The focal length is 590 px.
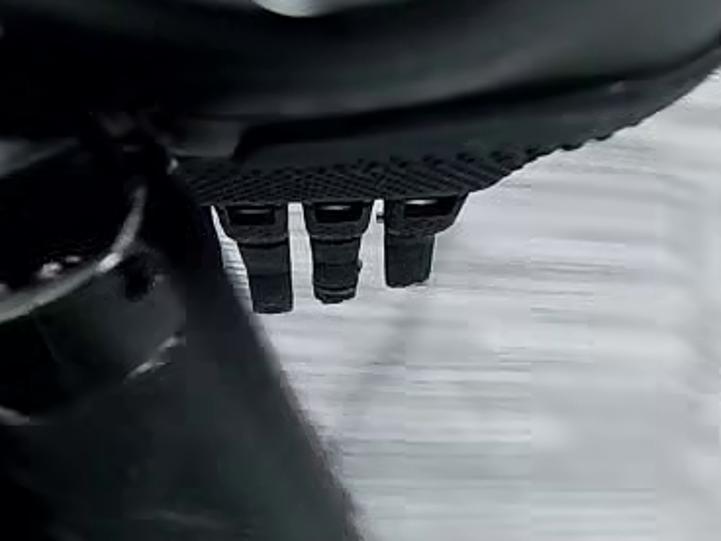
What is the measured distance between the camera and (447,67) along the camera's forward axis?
0.219 feet

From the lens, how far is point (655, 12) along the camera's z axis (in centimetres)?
6.7

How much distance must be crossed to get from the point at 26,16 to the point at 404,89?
0.04 meters

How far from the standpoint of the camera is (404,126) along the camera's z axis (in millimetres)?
72

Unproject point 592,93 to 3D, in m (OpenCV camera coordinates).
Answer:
(0.025, -0.019, 0.073)

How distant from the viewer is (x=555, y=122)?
7.6cm

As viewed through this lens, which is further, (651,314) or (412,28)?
(651,314)

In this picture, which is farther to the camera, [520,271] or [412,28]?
[520,271]

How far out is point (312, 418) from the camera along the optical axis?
0.619 ft

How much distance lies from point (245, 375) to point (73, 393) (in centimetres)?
2.3

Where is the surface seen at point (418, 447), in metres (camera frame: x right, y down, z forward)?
(0.019, 0.059, 0.193)

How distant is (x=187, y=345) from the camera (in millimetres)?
71

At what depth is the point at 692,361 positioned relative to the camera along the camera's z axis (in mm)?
217

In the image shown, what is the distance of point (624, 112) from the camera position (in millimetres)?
78

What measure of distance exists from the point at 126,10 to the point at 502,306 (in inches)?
6.71

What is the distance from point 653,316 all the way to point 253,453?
17.5 cm

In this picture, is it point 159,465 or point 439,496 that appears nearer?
point 159,465

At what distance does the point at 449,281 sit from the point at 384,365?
3.6 cm

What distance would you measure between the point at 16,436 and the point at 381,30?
0.06 meters

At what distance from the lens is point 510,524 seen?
0.644 feet

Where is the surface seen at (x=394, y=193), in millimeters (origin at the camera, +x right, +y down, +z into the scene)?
(5, -11, 91)
